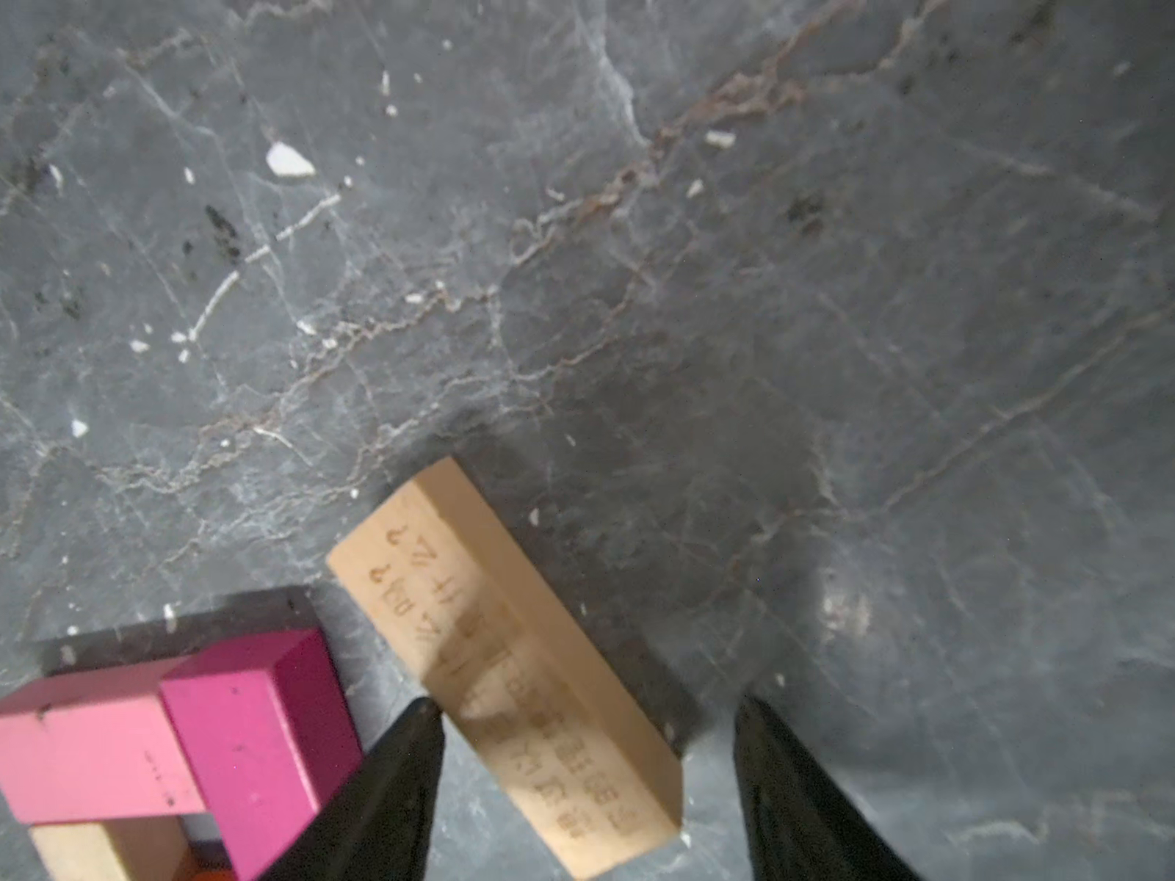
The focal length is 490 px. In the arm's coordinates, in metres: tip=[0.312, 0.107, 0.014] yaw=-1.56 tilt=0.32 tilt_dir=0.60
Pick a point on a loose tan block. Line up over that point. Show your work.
Loose tan block: at (509, 647)
Where the gripper would land: (597, 722)
Error right in the picture: about -0.014 m
Error up in the picture: about 0.019 m
Picture right, in the arm's axes = (cos(yaw), sin(yaw)) = (cos(-1.56), sin(-1.56)) = (0.011, -1.000)
Picture up, in the arm's axes = (-sin(yaw), cos(yaw)) = (1.000, 0.011)
Move = error right * picture right + error up * picture up = -0.014 * (0.011, -1.000) + 0.019 * (1.000, 0.011) = (0.019, 0.014) m
Target = tip + move = (0.312, 0.107) + (0.019, 0.014) = (0.331, 0.121) m
Distance to move = sqrt(0.019^2 + 0.014^2) = 0.024 m
Already lined up (within 0.02 m)? 0.024 >= 0.02, so no
